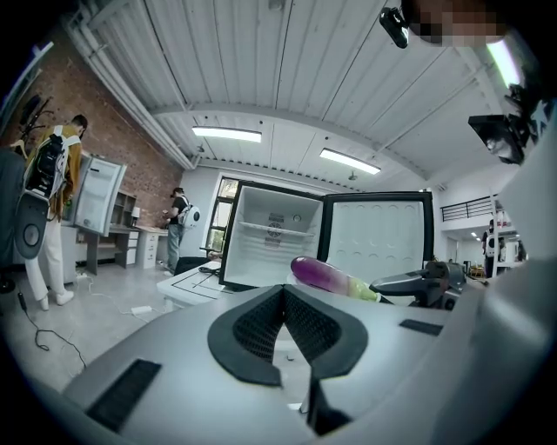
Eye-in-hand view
Q: distance between the spot at pixel column 291, row 102 and the spot at pixel column 287, row 137?
(1) 0.77 metres
(2) 0.41 metres
1
In this picture, how far from the camera is the spot at pixel column 338, row 121?
(1) 1.65 metres
(2) 2.65 metres
1
Which is at less depth: the spot at pixel column 281, row 267 or the spot at pixel column 291, row 102?
(1) the spot at pixel column 281, row 267
(2) the spot at pixel column 291, row 102
1
Less than 1 metre between the lens and the spot at pixel column 280, row 242?
(1) No
(2) Yes
2
The spot at pixel column 235, row 289: less than 0.72 metres from camera?
(1) No
(2) Yes
2
For this image, determine the depth of the spot at pixel column 328, row 189.
(1) 7.32 metres
(2) 1.90 metres
(3) 3.73 metres
3
Tell me how far into the scene the spot at pixel column 287, row 137 sits, measured from the camera.
(1) 4.84 metres
(2) 2.27 metres
(3) 7.06 metres
(4) 3.31 metres
2
